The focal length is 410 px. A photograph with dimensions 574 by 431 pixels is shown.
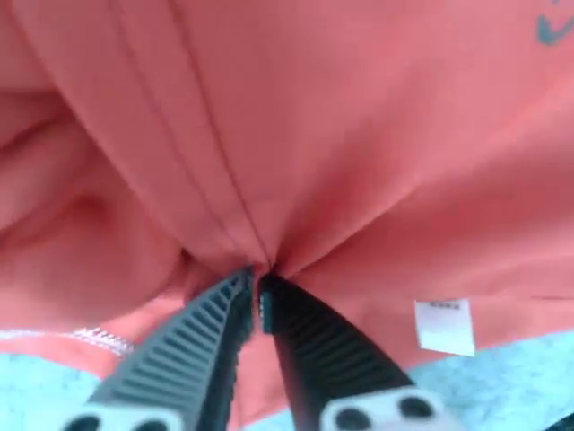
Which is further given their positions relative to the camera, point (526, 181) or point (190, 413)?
point (526, 181)

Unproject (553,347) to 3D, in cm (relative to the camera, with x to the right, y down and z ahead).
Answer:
(12.5, 6.2, 18.5)

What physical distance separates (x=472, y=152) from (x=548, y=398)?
0.16 metres

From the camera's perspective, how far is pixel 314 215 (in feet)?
0.44

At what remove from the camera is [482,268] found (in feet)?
0.49

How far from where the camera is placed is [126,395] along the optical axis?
0.08m

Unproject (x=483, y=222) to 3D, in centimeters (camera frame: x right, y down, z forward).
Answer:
(7.0, 0.3, 14.1)

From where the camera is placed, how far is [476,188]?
13.8cm

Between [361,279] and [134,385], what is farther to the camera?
[361,279]

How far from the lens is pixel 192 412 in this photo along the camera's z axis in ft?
0.25

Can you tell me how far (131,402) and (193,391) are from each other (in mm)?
12

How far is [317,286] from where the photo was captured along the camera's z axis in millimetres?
148

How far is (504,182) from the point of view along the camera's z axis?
5.34 inches

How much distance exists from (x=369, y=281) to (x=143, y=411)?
9.5 cm

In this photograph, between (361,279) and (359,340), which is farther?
(361,279)

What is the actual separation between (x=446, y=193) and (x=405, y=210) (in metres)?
0.01

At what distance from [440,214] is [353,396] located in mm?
80

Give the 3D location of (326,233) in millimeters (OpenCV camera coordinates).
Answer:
(16, 7, 135)

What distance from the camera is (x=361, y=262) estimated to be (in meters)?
0.15

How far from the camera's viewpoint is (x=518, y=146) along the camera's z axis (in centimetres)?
13.0

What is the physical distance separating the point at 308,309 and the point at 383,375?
0.093ft
